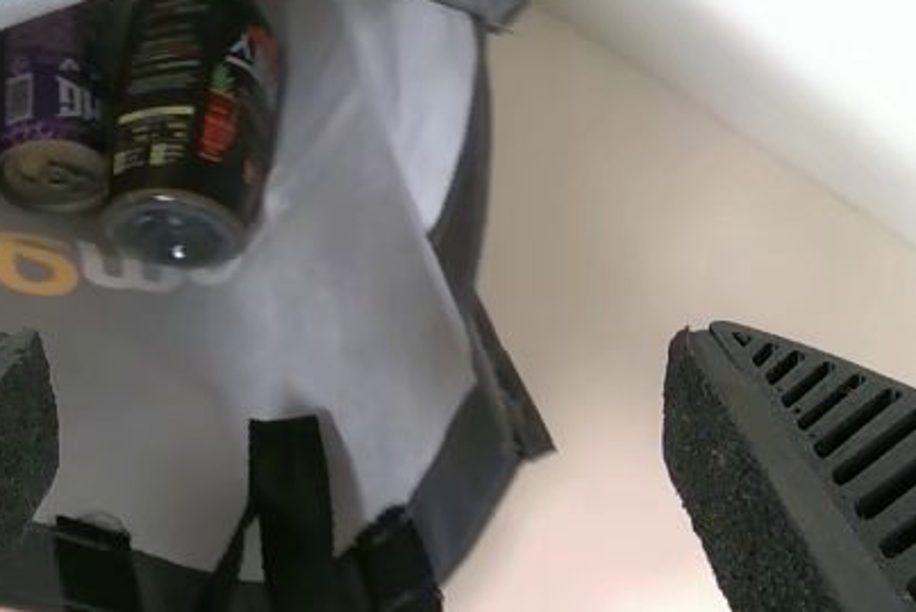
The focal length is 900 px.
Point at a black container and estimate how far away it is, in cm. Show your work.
Location: (194, 105)
Edge pixels: (109, 112), (277, 127)
Span in pixels = √((277 − 109)² + (127 − 112)²) = 169 px
Real span ≈ 7.3 cm
Depth = focal length × real span ÷ span in pixels = 900 × 7.3 ÷ 169 = 38.9 cm
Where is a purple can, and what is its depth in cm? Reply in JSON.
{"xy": [55, 105], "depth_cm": 39.1}
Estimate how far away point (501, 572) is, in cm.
34.7
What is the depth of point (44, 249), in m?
0.393
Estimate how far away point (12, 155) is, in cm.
38.5
